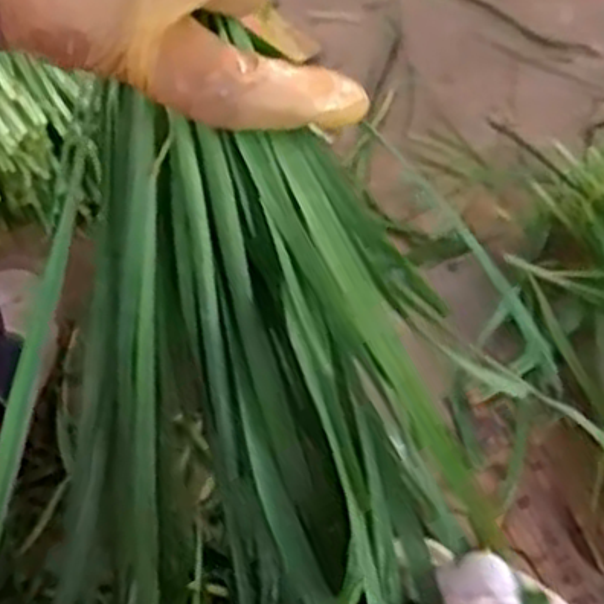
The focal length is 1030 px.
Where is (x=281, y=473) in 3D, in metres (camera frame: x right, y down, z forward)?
(-0.007, 0.055, 0.326)

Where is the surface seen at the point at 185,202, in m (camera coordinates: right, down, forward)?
(-0.035, -0.029, 0.312)

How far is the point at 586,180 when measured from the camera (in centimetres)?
56.0

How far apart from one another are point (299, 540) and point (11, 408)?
0.419 m

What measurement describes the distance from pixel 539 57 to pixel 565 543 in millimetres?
502

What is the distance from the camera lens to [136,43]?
28.5 cm

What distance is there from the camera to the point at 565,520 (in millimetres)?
526

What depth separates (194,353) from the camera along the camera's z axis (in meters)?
0.325

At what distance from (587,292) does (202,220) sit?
12.41 inches

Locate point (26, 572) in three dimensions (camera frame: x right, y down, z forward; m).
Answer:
(-0.183, 0.180, 0.659)

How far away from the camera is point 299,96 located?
305mm

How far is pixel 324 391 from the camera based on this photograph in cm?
31.6

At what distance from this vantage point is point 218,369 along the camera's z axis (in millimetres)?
323

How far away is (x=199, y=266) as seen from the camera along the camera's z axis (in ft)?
1.033

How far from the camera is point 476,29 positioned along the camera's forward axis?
906mm
